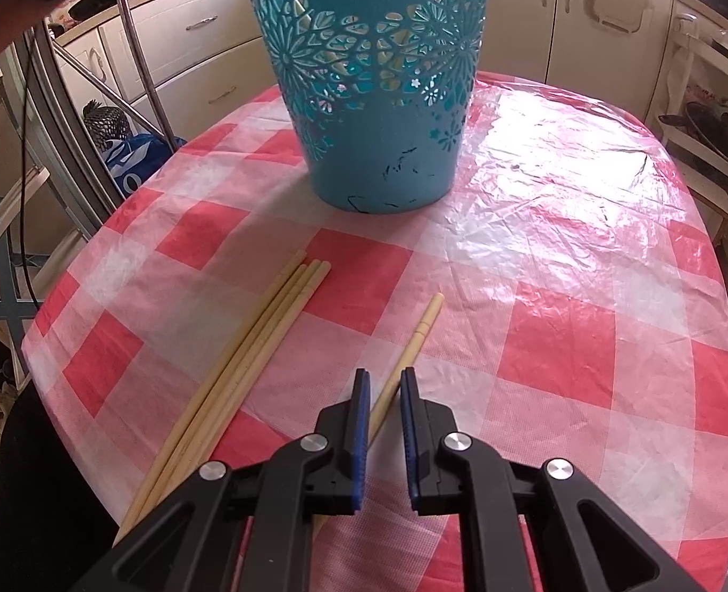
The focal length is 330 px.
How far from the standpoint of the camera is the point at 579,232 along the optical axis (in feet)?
0.546

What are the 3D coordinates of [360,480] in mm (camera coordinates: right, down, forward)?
(-1, 44, 69)

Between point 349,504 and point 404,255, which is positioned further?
point 404,255

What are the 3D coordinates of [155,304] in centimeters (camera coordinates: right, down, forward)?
(-12.6, 0.5, 16.8)

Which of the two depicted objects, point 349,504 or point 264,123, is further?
point 264,123

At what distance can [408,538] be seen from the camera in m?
0.090

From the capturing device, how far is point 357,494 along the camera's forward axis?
0.211 feet

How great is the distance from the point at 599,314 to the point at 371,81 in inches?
6.07

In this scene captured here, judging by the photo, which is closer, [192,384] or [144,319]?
[192,384]

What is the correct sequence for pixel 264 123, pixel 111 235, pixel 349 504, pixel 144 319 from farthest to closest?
pixel 264 123
pixel 111 235
pixel 144 319
pixel 349 504

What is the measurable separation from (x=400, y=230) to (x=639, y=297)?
145mm

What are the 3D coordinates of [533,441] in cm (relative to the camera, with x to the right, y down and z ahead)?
(6.4, 5.6, 10.5)

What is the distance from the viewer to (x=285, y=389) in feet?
0.433

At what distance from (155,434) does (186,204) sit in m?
0.176

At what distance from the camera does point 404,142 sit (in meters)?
0.150

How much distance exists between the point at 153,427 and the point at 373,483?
0.104m

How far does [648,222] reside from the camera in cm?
16.4

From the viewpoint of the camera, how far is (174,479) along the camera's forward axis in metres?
0.106

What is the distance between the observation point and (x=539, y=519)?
0.055 meters

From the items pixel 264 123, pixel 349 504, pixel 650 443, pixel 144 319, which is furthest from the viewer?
pixel 264 123

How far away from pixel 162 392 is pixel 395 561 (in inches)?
5.03

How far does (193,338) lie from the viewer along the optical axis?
0.497 ft

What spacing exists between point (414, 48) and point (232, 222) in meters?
0.153
